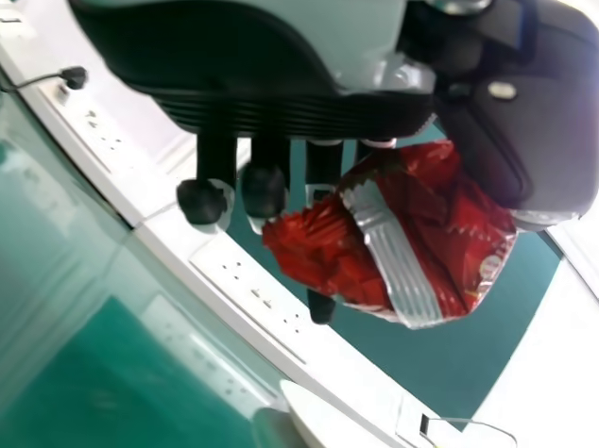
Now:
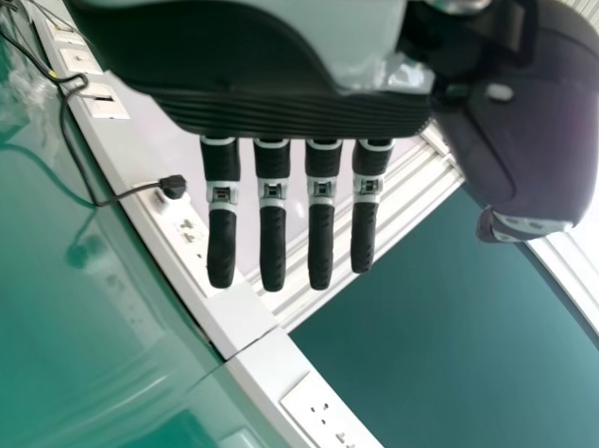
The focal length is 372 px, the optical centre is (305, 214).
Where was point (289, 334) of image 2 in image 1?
hidden
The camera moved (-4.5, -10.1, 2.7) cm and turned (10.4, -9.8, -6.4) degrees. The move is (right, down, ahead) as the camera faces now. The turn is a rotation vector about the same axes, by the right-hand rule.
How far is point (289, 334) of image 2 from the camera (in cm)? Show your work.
Match in image 1: hidden, so can't triangulate
Estimated depth: about 61.1 cm
